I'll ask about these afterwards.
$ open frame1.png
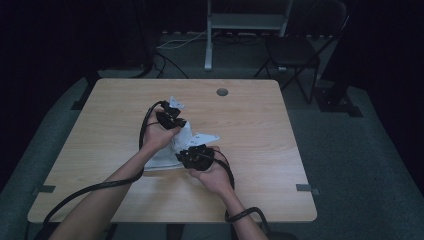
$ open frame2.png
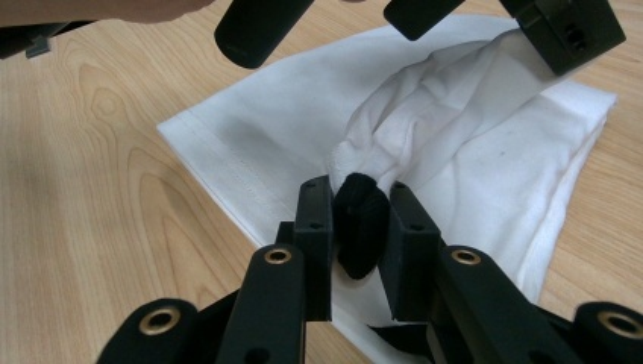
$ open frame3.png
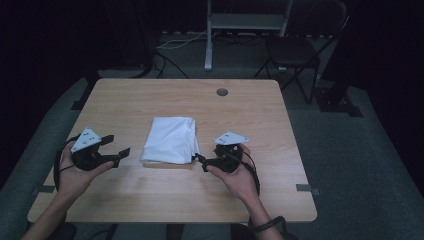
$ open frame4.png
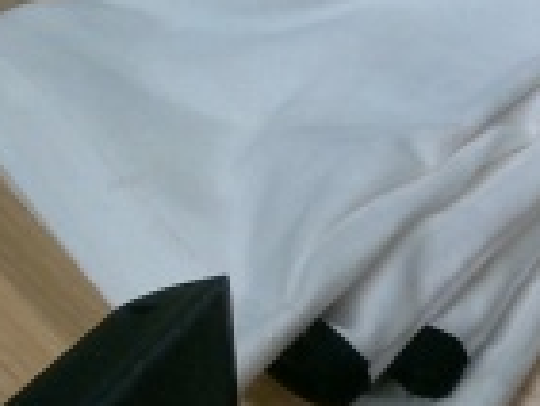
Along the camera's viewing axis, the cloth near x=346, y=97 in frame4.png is 8.4 in out.
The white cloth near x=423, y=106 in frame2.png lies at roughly 5.5 in from the camera.
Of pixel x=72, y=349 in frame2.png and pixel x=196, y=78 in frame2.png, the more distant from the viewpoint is pixel x=196, y=78 in frame2.png.
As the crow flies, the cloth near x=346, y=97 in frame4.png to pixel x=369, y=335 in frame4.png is 3.1 in.
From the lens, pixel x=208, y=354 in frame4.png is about 3.7 in away.
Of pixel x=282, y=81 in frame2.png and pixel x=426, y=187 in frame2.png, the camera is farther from pixel x=282, y=81 in frame2.png.
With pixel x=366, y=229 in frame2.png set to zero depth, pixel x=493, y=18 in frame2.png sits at 6.8 in.
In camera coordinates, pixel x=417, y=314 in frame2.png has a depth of 3.0 in.
